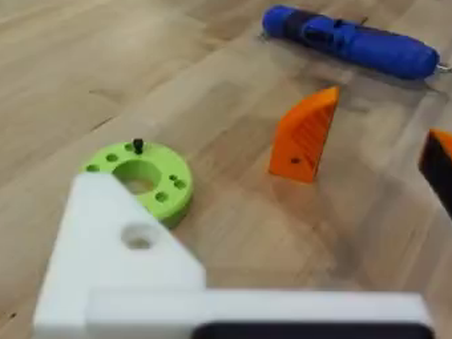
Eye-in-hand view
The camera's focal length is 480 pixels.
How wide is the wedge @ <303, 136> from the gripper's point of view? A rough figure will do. 4 cm
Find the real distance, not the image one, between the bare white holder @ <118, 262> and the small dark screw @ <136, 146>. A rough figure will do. 29 cm
